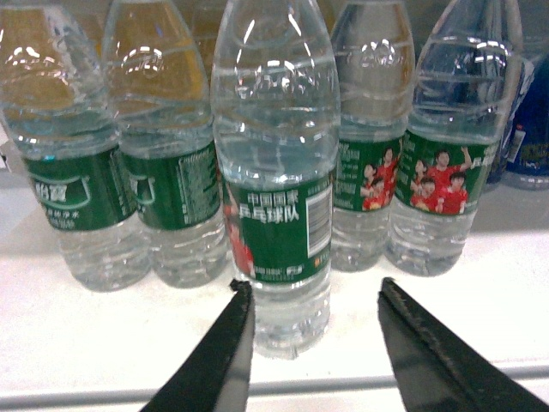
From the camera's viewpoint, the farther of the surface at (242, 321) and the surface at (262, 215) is the surface at (262, 215).
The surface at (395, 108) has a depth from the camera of 213 millimetres.
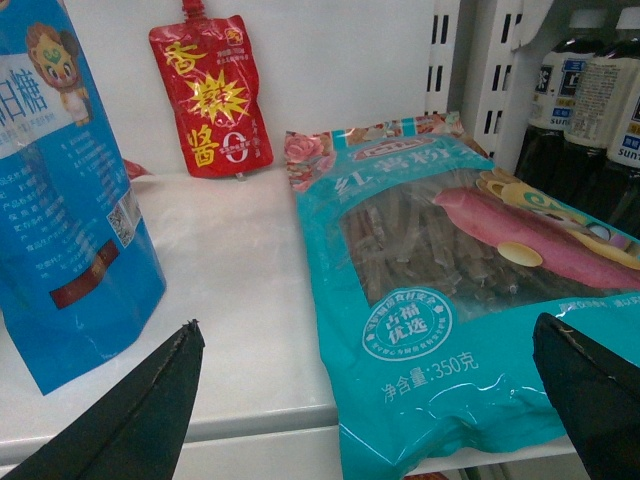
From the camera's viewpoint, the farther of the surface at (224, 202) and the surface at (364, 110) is the surface at (364, 110).
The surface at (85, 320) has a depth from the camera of 197 millimetres.
